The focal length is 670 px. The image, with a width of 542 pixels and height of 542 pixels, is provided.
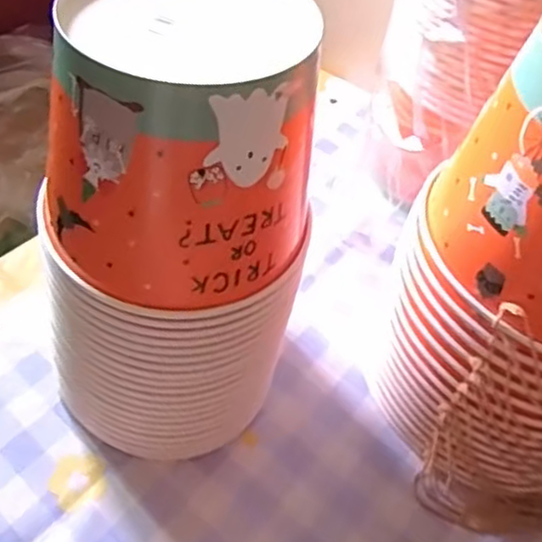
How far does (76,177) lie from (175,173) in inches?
2.21

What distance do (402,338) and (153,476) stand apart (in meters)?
0.188

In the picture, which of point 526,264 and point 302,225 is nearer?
point 526,264

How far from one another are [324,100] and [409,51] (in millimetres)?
254

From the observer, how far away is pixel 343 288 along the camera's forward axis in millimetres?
591

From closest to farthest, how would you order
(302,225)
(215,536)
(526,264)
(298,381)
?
(526,264)
(302,225)
(215,536)
(298,381)

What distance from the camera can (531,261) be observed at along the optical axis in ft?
1.188

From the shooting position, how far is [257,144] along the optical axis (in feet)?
0.998

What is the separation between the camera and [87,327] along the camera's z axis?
1.264ft

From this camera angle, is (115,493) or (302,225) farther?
(115,493)

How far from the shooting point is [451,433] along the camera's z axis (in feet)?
1.511

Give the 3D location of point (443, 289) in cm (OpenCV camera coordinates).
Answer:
(9.9, 0.7, 41.3)

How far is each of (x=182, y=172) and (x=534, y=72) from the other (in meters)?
0.182

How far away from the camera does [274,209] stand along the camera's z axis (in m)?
0.343

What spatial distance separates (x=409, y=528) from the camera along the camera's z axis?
0.478 m

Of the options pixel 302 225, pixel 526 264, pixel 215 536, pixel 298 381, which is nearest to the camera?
pixel 526 264

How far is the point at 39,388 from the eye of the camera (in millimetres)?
487

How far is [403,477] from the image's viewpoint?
500 millimetres

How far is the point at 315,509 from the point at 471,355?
0.143 metres

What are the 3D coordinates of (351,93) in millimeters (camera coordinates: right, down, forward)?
(96, -212, 786)

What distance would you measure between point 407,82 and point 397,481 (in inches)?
11.25

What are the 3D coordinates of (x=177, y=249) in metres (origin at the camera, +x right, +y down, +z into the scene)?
(-0.046, -0.012, 0.331)

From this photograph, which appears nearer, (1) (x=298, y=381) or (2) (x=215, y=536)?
(2) (x=215, y=536)
